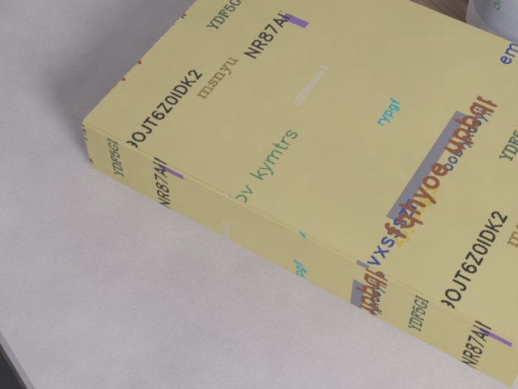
Along the camera's viewing axis, the spot at (428,237) is 330 mm out.
Depth comparison of the spot at (448,296) and the spot at (380,73): the farther is the spot at (380,73).
In the depth comparison of the spot at (422,283) and the spot at (212,0), the closer one is the spot at (422,283).
Between the spot at (143,130) and the spot at (448,296), the distance is 124 mm.
As far as I can tell, the spot at (143,130) is 358 mm from the camera.
